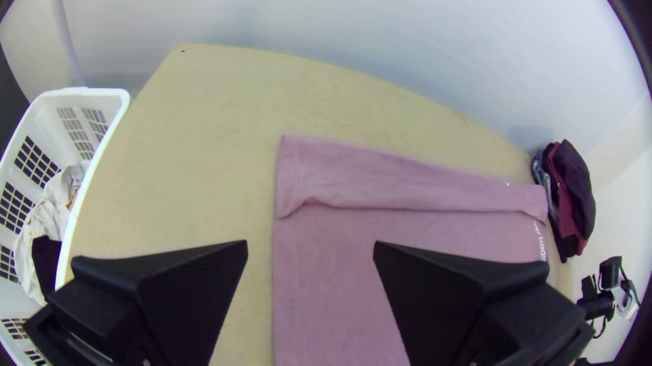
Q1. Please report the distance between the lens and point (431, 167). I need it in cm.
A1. 33 cm

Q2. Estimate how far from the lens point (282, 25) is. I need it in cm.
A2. 36 cm

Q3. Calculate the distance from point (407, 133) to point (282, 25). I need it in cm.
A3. 30 cm

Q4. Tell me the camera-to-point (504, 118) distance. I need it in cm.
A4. 47 cm

